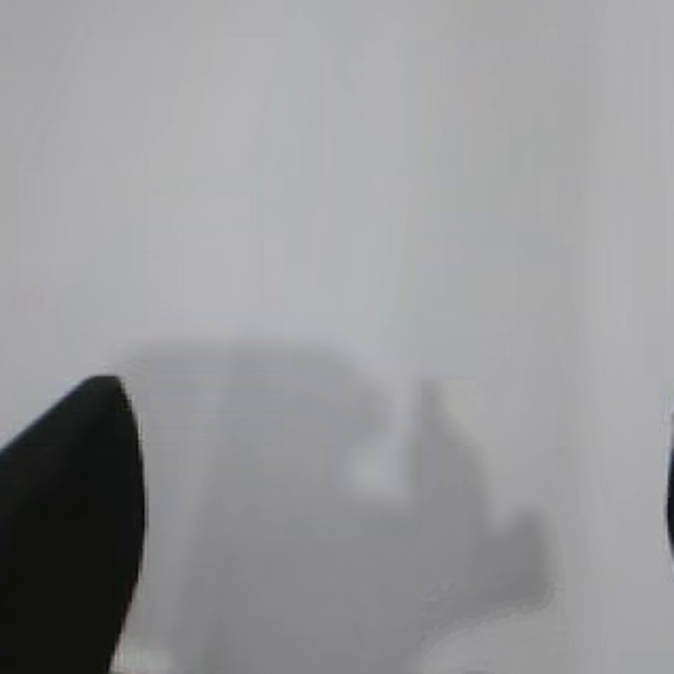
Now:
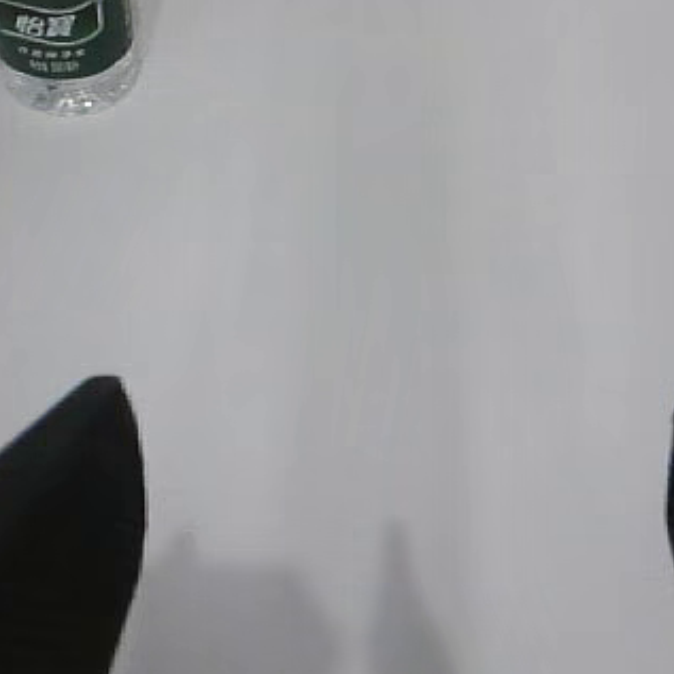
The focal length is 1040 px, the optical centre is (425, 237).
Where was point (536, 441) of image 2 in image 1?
[630, 351]
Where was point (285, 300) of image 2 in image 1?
[376, 173]
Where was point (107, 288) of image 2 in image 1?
[189, 141]
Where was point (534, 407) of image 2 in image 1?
[631, 314]
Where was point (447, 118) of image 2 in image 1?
out of view
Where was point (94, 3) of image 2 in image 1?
out of view
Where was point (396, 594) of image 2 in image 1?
[469, 496]
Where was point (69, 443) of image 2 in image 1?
on the gripper
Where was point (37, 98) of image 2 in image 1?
out of view
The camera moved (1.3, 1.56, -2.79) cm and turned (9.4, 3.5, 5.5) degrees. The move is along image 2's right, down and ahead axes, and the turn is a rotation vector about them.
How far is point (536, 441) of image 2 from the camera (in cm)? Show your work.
In image 1: (630, 351)
Lens distortion: small
With the camera's turn undone = (630, 351) rotated by (-9.4, -3.5, -5.5) degrees = (588, 508)
Parallax in y = 508 − 441 = 67 px
Pixels from centre = 508 − 237 = 271 px
Depth = (focal length × move down − pixels from centre × move ahead) ÷ parallax = (1040 × 1.56 − 271 × (-2.79)) ÷ 67 = (1622.4 − (-756.09)) ÷ 67 = 2378.49 ÷ 67 = 35.5 cm
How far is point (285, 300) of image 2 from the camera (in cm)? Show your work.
In image 1: (376, 173)
Lens distortion: small
With the camera's turn undone = (376, 173) rotated by (-9.4, -3.5, -5.5) degrees = (314, 352)
Parallax in y = 352 − 300 = 52 px
Pixels from centre = 352 − 237 = 115 px
Depth = (focal length × move down − pixels from centre × move ahead) ÷ parallax = (1040 × 1.56 − 115 × (-2.79)) ÷ 52 = (1622.4 − (-320.85)) ÷ 52 = 1943.25 ÷ 52 = 37.4 cm
